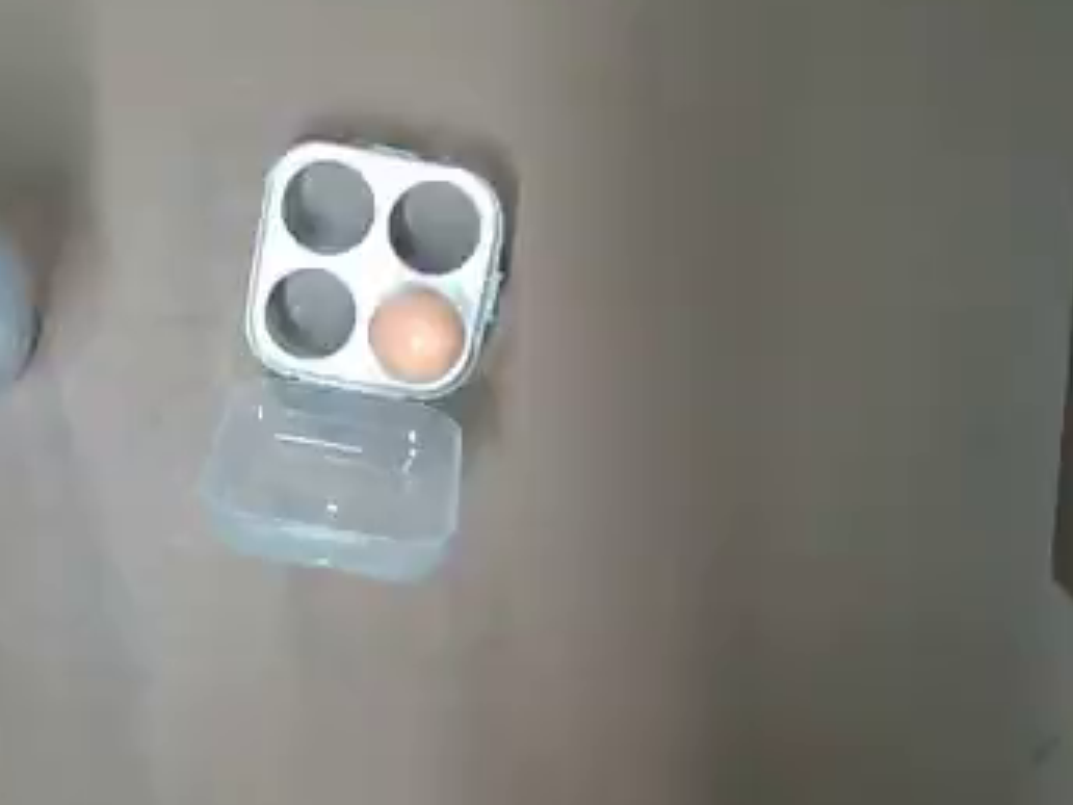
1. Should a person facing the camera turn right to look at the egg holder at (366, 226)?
yes
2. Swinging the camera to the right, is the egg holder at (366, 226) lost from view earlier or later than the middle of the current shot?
earlier
